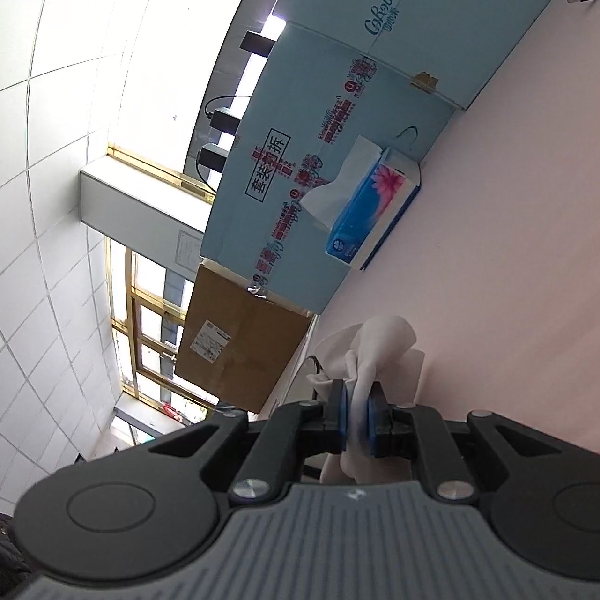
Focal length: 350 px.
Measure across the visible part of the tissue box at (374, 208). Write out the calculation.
True span ≈ 17.4 cm
Opposite edges: (339, 259), (409, 158)
Span in the image = sqrt((409 - 339)^2 + (259 - 158)^2) = 123 px
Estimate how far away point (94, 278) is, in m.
2.95
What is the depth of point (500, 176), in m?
0.22
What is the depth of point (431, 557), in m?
0.04
